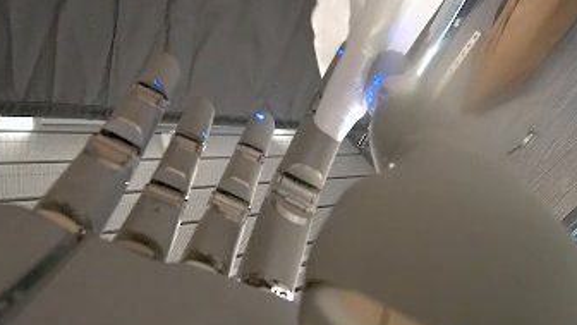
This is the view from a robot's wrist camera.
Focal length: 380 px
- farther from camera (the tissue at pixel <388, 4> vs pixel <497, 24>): pixel <497, 24>
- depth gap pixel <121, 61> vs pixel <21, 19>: 0.119 m
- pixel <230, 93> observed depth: 0.880 m
